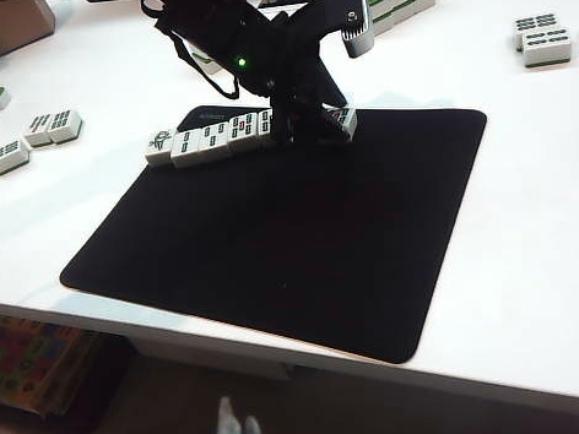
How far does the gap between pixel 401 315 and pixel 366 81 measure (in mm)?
330

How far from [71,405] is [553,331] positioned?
1168 mm

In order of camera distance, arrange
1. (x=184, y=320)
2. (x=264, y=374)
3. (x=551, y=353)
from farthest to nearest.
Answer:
(x=264, y=374), (x=184, y=320), (x=551, y=353)

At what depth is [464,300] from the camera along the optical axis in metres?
0.414

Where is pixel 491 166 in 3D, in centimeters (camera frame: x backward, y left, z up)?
(-50.1, -18.1, 4.6)

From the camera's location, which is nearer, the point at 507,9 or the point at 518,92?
the point at 518,92

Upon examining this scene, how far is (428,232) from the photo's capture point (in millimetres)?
467

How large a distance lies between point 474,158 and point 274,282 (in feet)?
0.708

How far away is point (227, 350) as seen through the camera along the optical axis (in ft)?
1.532

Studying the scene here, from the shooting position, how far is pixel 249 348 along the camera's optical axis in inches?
17.82

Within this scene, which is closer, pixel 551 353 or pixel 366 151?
pixel 551 353

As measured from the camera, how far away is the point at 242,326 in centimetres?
45.8

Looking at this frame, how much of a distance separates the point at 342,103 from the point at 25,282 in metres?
0.374

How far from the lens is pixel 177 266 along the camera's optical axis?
1.724ft

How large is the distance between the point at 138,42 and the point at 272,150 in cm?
43.9

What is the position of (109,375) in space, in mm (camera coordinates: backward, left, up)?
(-1370, 439, -388)

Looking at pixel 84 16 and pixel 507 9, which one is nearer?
pixel 507 9

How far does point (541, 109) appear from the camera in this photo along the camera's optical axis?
0.532 metres

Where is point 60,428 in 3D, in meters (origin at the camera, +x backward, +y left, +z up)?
(-1.285, 0.523, -0.484)

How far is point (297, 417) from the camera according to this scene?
1203 mm

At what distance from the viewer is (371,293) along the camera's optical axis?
440 millimetres

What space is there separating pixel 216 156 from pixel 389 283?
0.266m

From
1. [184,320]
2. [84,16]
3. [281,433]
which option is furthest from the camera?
[281,433]
